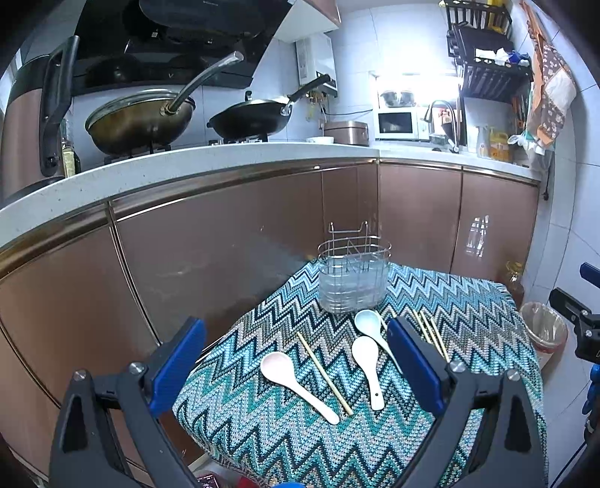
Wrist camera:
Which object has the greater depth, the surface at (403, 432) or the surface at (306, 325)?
surface at (306, 325)
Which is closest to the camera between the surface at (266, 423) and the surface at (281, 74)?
surface at (266, 423)
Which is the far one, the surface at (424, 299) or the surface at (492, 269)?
surface at (492, 269)
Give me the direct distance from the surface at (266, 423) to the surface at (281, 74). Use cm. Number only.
164.9
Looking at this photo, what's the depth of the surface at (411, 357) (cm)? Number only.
8.6
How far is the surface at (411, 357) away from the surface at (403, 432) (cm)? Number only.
23.1
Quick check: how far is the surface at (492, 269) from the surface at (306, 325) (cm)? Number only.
110.5
